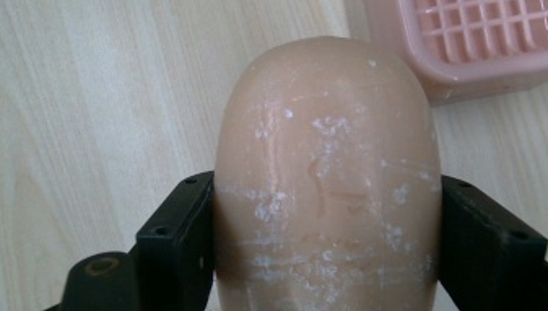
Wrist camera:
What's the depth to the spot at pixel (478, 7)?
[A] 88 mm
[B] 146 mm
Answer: B
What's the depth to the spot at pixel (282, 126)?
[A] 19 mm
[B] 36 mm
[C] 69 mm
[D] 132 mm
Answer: C
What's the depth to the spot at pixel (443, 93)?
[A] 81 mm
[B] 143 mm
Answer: B
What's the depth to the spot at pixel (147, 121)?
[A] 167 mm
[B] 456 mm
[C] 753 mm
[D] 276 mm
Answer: A
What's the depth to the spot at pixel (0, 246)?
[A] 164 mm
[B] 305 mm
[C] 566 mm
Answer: A
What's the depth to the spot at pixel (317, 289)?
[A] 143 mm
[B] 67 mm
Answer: B
